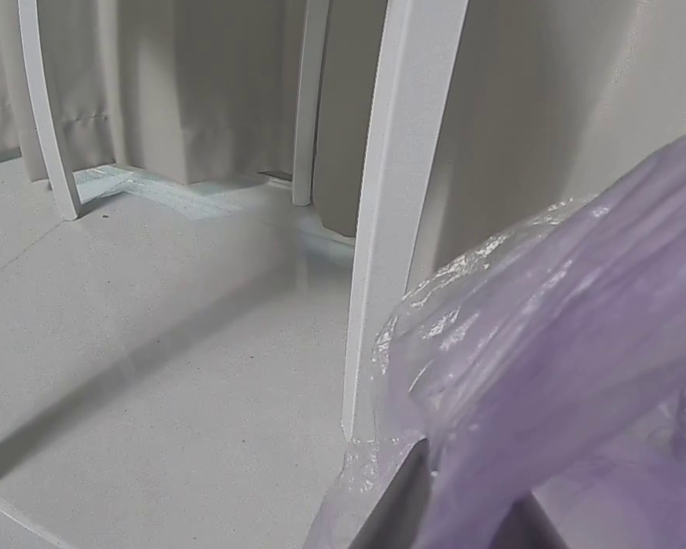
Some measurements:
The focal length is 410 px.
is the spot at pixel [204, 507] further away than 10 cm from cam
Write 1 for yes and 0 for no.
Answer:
1
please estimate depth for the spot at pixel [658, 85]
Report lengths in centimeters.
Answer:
Maybe 23.8 cm.
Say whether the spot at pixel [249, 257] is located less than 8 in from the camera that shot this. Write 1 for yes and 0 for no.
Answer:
0
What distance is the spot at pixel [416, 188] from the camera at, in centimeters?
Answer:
I'd say 17.6 cm.
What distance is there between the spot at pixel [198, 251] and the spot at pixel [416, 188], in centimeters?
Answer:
Straight line: 38.5 cm.
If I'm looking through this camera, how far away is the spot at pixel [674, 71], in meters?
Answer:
Depth: 0.223 m.
